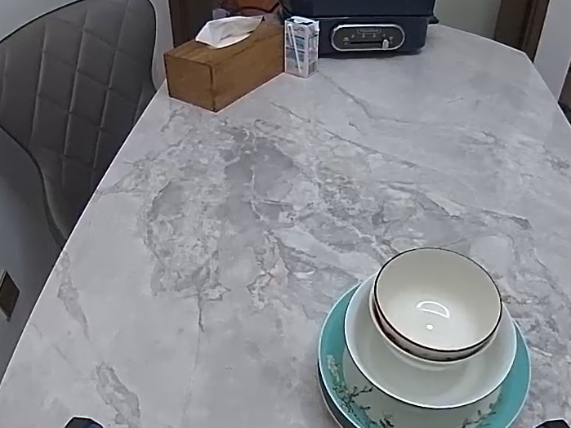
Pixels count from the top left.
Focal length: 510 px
Question: With columns numbered from the left edge, is the column shift that would bring the small white bowl at (439,305) to the centre positive or negative?
Answer: negative

Question: Counting pixel columns from the left edge, does the small white bowl at (439,305) come after the middle column?
Answer: yes

